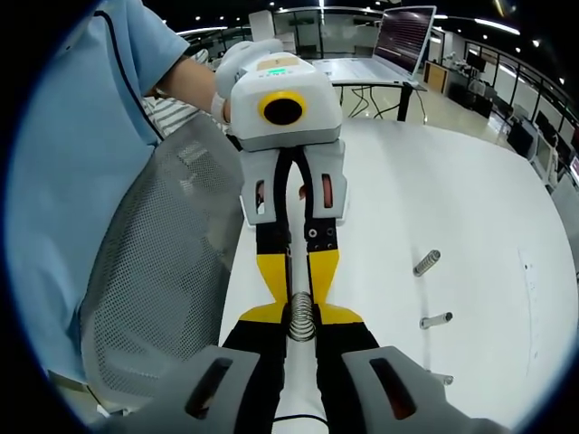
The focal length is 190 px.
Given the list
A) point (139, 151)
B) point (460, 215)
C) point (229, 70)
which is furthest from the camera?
point (460, 215)

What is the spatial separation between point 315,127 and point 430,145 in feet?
1.51

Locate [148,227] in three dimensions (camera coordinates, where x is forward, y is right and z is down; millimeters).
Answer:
(194, -192, 8)

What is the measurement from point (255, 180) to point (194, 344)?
0.24 m

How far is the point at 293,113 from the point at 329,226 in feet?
0.25

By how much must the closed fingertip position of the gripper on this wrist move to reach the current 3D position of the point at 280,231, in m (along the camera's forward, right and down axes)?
(0.008, -0.016, -0.055)

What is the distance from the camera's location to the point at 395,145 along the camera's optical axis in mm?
395

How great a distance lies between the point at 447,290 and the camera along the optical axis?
200 millimetres

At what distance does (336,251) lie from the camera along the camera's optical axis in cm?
12.6

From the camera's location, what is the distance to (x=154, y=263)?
0.19m

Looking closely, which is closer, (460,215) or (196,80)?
(196,80)

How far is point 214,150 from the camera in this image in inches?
11.63

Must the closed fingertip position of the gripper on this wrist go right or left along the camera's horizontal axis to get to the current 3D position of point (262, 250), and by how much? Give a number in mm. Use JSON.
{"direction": "left", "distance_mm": 28}

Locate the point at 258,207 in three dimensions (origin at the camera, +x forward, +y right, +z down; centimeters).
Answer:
(13.7, -2.8, -1.0)

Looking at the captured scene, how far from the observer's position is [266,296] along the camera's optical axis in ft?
0.78

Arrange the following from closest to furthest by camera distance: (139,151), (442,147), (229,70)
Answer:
(229,70)
(139,151)
(442,147)

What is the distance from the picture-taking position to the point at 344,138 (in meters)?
0.42

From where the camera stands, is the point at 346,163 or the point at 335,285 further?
the point at 346,163

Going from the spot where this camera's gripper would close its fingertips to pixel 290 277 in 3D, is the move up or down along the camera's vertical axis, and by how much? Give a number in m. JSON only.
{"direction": "up", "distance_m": 0.021}

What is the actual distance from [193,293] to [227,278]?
0.219 feet

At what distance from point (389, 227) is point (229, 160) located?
0.30m

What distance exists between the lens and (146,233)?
0.19 meters

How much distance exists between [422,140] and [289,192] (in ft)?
1.29

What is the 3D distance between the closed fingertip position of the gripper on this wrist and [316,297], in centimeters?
1.3

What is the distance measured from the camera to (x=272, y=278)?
0.423 feet

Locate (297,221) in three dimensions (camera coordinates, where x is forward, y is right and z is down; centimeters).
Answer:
(29.9, 0.0, -0.1)

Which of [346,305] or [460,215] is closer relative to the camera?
[346,305]
